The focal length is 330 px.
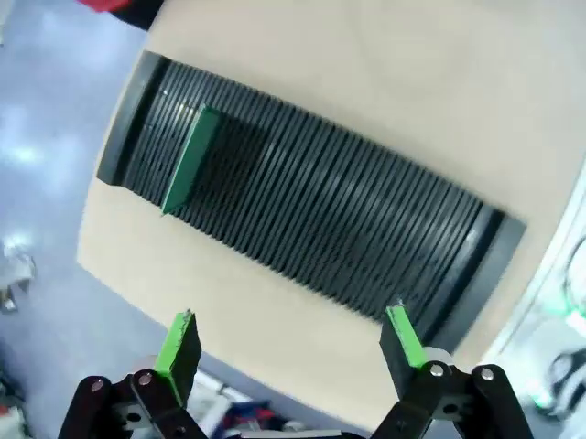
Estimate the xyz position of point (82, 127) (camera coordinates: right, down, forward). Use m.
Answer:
(-1.071, -0.496, 1.410)

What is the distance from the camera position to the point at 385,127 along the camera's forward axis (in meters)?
0.340

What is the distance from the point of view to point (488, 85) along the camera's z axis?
309 millimetres

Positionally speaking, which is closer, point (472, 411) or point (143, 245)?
point (472, 411)

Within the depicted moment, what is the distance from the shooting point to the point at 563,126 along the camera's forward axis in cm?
29.1

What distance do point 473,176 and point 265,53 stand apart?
0.277 metres

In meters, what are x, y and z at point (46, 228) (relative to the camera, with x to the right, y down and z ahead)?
(-1.433, 0.021, 1.559)

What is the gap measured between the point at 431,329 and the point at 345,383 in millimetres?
129

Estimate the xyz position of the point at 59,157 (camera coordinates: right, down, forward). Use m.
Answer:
(-1.265, -0.364, 1.470)

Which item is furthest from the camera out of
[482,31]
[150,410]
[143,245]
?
[143,245]

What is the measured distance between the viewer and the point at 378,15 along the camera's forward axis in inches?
12.82

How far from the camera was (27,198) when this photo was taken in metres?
1.582

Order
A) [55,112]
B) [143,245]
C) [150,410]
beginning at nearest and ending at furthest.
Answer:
[150,410] < [143,245] < [55,112]

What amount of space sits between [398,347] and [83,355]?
213.0 centimetres

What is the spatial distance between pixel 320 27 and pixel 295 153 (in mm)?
159

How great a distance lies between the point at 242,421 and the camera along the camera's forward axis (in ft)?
4.094

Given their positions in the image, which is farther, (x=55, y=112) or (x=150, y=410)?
(x=55, y=112)

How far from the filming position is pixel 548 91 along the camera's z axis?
11.45 inches

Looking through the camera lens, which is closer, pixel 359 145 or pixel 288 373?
pixel 359 145

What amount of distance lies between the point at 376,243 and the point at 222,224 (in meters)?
0.173

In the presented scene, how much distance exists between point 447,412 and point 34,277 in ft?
7.626

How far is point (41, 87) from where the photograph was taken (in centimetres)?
146.4

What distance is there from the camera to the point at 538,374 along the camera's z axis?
399 millimetres
